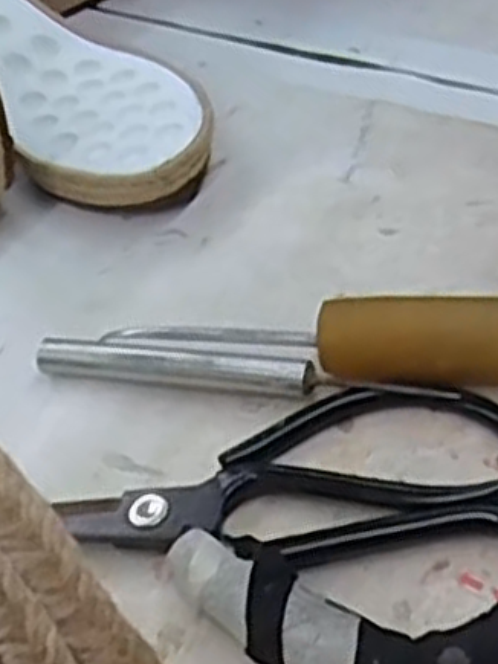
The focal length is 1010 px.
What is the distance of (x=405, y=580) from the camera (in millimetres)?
300

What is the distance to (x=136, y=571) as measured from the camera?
32.2 centimetres

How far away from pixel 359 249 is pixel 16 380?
139 millimetres

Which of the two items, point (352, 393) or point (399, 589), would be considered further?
point (352, 393)

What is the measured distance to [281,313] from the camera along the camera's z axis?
378 millimetres

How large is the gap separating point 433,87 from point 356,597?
0.866 feet

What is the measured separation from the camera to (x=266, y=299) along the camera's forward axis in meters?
0.39

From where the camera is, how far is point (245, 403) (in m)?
0.36

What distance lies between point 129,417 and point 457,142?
19.1 centimetres

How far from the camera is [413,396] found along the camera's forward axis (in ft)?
1.10

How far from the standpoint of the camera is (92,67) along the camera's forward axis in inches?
19.40

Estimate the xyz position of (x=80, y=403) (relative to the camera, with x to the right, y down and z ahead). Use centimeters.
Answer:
(-5.9, 2.4, 37.0)

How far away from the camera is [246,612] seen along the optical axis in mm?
285

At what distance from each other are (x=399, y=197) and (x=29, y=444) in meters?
0.17

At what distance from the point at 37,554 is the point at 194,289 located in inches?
10.09

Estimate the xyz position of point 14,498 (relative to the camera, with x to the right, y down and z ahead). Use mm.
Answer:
(-31, 22, 144)

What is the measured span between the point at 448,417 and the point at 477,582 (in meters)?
0.06

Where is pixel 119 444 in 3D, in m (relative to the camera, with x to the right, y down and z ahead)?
(-0.043, 0.037, 0.357)

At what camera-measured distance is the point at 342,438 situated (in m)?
0.34
